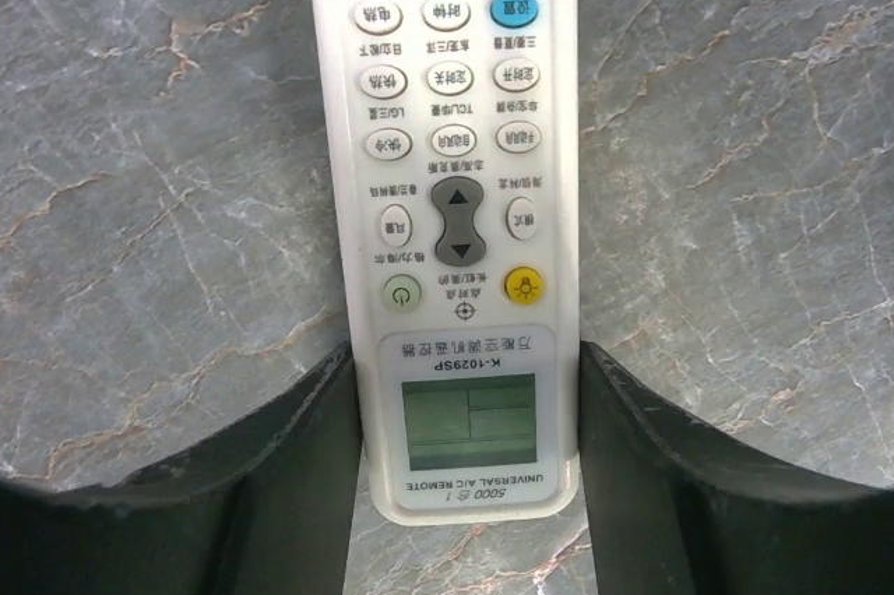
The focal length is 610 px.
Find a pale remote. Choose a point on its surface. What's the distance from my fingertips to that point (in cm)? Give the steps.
Where the fingertips would meet: at (471, 358), depth ≈ 14.9 cm
Pale remote: at (446, 21), depth ≈ 10.9 cm
Forward = object depth - fingertip depth = 10.9 - 14.9 = -4.0 cm
Right of the fingertips ≈ -0.4 cm
Down from the fingertips ≈ -6.6 cm
Total distance = √(forward² + right² + down²) = √((-4.0)² + (-0.4)² + (-6.6)²) = 7.7 cm
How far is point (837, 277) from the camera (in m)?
0.15
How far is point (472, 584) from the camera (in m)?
0.17
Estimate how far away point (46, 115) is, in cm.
13.3
